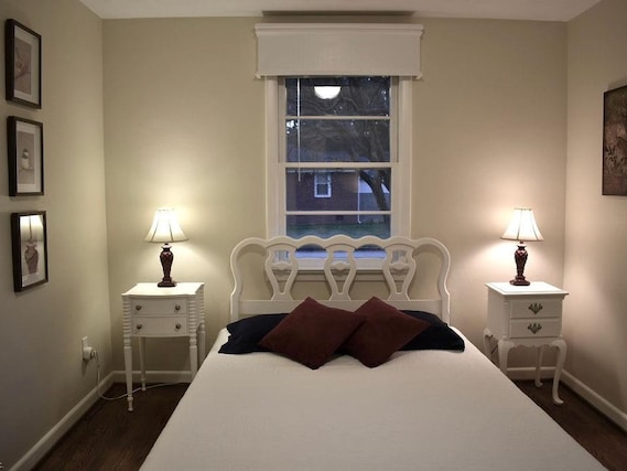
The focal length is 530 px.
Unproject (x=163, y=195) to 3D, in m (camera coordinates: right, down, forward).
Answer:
(-0.99, -0.26, 3.49)

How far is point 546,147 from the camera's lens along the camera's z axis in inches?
138

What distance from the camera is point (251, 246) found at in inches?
138

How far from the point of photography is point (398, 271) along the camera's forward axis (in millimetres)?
3471

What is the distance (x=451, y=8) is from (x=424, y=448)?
2611mm

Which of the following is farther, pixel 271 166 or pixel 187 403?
pixel 271 166

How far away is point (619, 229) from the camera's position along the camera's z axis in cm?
297

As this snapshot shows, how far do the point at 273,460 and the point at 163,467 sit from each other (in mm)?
360

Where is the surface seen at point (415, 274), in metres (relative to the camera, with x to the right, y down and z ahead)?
(0.69, 0.26, 3.53)

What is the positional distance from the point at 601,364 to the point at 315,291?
1.80 m

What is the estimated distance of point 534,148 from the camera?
351 centimetres

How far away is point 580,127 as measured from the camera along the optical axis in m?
3.37

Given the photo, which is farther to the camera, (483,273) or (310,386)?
(483,273)

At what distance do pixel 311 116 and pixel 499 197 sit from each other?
4.51 ft

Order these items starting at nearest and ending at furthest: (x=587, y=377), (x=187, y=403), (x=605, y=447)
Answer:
1. (x=187, y=403)
2. (x=605, y=447)
3. (x=587, y=377)

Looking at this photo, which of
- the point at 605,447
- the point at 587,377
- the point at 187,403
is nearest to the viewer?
the point at 187,403

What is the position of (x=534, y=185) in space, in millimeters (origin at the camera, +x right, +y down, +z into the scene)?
(1486, -333, 3523)

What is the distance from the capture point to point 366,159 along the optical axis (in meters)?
3.55

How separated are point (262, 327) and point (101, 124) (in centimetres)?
172

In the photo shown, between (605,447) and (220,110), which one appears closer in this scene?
(605,447)

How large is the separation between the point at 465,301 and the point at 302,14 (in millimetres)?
2173

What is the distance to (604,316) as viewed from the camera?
3.13 metres

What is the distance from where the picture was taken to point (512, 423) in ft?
6.60
